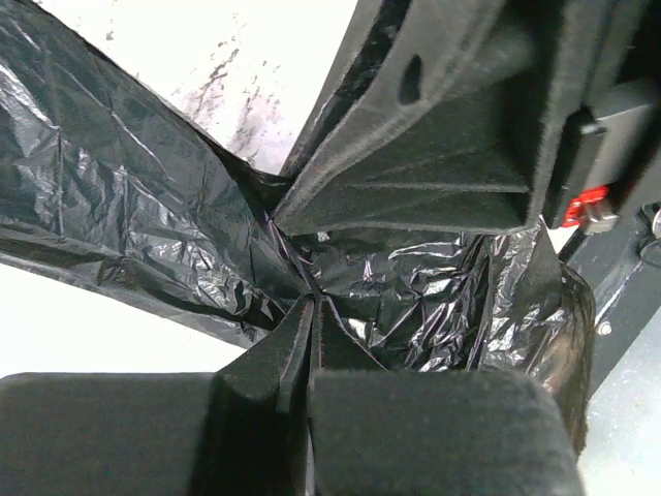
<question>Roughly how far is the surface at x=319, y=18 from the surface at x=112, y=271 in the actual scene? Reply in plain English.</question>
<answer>In the real scene, the surface at x=319, y=18 and the surface at x=112, y=271 are separated by 154 millimeters, point to point.</answer>
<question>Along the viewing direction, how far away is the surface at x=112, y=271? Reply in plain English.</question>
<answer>The estimated depth of the surface at x=112, y=271 from the camera is 159 millimeters.</answer>
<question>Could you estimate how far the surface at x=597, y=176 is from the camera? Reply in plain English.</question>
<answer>The z-distance from the camera to the surface at x=597, y=176 is 88 millimeters.</answer>
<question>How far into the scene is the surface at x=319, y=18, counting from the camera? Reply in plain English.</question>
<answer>In camera coordinates, the surface at x=319, y=18 has a depth of 200 millimeters.</answer>
